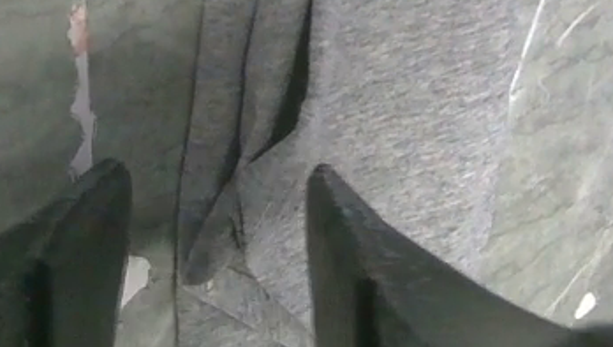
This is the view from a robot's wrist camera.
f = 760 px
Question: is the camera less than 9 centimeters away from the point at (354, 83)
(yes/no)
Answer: No.

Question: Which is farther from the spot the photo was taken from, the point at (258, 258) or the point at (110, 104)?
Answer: The point at (258, 258).

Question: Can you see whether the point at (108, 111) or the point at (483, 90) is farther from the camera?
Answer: The point at (483, 90).

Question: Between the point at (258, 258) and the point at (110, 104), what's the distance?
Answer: ~4.9 centimeters.

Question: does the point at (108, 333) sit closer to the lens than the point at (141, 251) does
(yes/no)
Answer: Yes.

